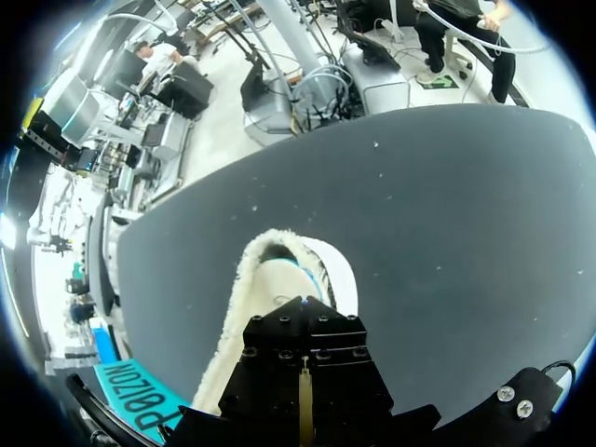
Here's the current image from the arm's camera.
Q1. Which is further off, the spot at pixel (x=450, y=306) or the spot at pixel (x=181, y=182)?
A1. spot at pixel (x=181, y=182)

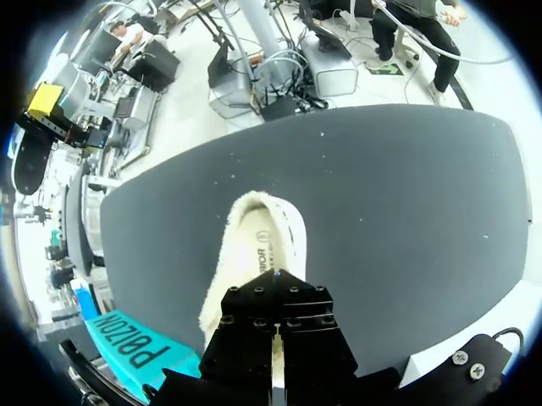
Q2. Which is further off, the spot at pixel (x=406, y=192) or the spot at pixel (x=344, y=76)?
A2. spot at pixel (x=344, y=76)

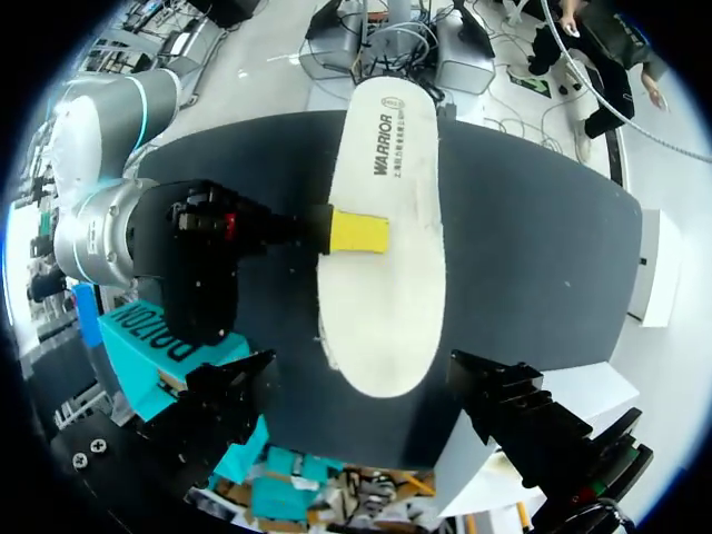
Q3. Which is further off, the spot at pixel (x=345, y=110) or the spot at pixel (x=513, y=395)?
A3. spot at pixel (x=345, y=110)

